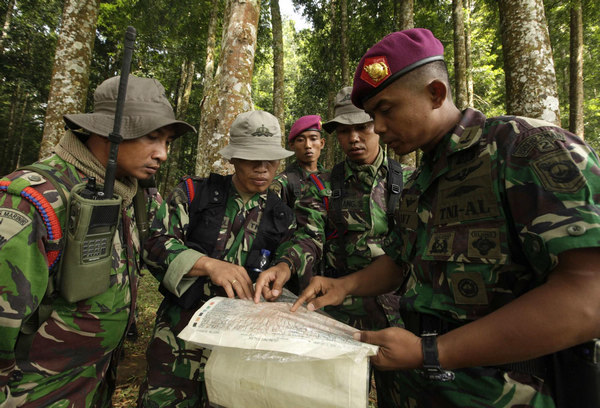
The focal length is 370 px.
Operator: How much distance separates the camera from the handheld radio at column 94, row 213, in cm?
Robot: 72.6 centimetres.
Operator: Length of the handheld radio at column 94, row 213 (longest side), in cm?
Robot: 55.6 centimetres.
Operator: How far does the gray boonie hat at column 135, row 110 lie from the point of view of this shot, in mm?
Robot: 867 millimetres.
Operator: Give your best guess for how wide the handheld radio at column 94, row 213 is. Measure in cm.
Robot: 10.3 centimetres.
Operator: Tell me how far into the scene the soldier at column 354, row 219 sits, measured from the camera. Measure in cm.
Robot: 127.2 centimetres.
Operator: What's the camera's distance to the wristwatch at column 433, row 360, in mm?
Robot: 585 millimetres.
